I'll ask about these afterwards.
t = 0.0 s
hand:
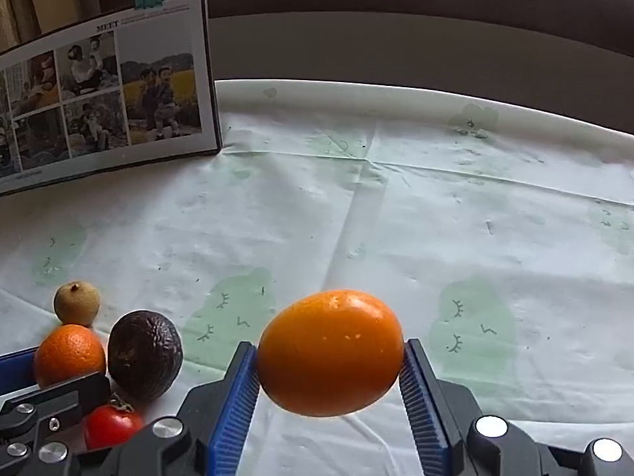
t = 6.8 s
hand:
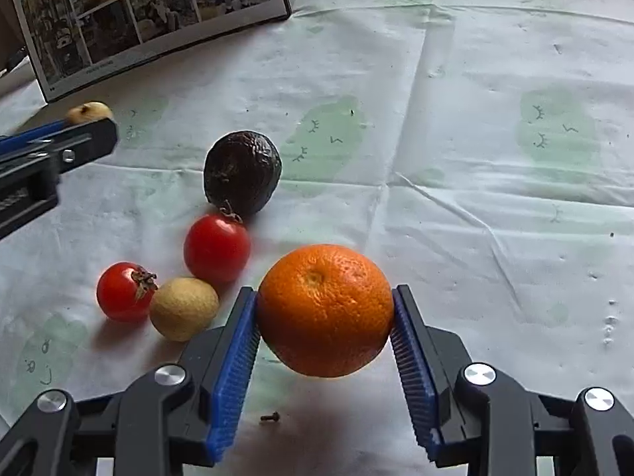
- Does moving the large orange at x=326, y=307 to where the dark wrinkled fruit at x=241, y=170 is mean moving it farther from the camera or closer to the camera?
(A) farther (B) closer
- (A)
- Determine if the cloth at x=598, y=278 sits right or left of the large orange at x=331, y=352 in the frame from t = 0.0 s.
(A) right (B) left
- (A)
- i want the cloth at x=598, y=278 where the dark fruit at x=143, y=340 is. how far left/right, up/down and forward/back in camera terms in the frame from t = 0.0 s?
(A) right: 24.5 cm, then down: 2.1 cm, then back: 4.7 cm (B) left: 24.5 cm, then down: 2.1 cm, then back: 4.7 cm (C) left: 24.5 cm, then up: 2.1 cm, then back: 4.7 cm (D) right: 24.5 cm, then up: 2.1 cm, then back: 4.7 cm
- (B)
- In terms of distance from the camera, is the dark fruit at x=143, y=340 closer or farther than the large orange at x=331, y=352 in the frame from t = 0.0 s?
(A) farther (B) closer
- (A)
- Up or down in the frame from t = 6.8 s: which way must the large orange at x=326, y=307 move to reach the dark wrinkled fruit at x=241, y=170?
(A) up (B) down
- (A)
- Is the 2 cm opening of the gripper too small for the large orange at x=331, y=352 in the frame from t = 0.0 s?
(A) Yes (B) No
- (A)
